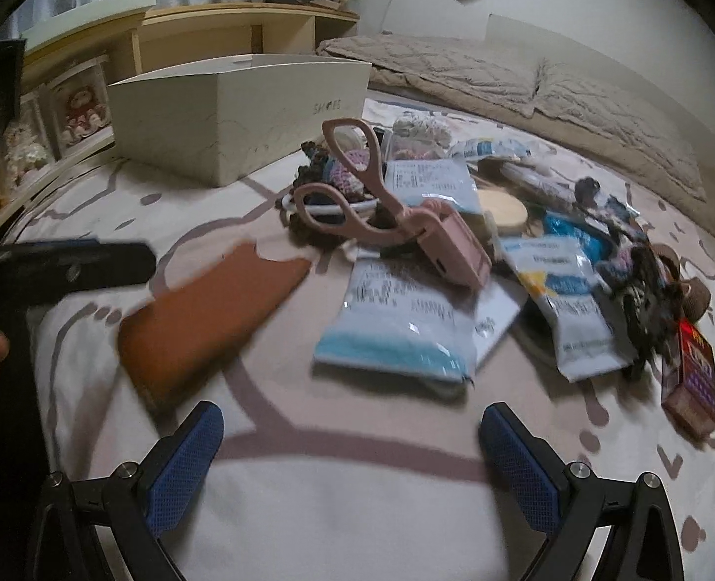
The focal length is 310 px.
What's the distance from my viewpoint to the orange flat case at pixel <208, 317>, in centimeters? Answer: 12 centimeters
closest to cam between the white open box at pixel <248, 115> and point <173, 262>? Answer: point <173, 262>
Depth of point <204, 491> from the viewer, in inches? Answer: 3 inches
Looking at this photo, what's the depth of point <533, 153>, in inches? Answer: 13 inches
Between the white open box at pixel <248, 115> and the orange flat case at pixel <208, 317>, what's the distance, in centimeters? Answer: 22 centimeters
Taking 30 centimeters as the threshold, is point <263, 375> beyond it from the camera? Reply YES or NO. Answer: NO
